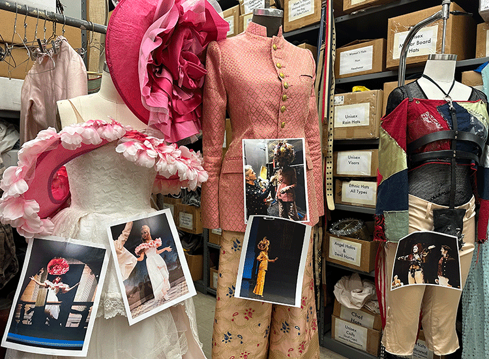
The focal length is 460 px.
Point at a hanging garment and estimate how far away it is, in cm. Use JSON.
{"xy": [50, 89], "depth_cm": 198.9}
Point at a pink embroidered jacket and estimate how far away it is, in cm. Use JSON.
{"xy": [255, 112], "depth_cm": 164.8}
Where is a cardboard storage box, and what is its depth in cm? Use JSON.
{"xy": [430, 36], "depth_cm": 214.8}
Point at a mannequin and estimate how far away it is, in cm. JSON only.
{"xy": [99, 106], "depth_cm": 143.4}
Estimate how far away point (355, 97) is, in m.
2.421
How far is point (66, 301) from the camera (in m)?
1.267
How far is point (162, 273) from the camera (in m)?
1.370
